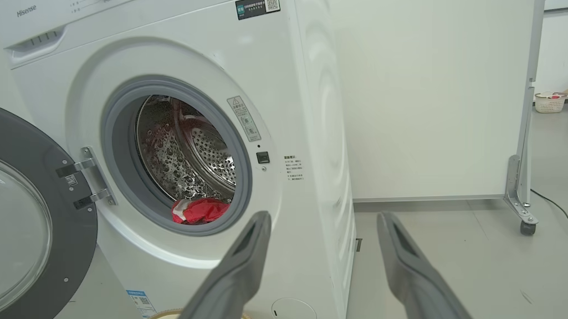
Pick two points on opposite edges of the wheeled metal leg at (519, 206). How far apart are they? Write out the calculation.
True size ≈ 24.1 cm
Edge pixels: (508, 164), (527, 235)
Size in the image = √((527 − 508)² + (235 − 164)²) = 73 px
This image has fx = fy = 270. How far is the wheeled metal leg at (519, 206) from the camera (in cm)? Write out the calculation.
Distance from the camera = focal length × true size ÷ size in the image = 270 × 24.1 ÷ 73 = 89.1 cm
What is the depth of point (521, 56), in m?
0.75
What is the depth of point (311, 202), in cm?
46.3
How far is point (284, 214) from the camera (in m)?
0.48
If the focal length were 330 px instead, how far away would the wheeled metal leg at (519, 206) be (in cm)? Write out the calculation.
Distance from the camera = focal length × true size ÷ size in the image = 330 × 24.1 ÷ 73 = 108.9 cm
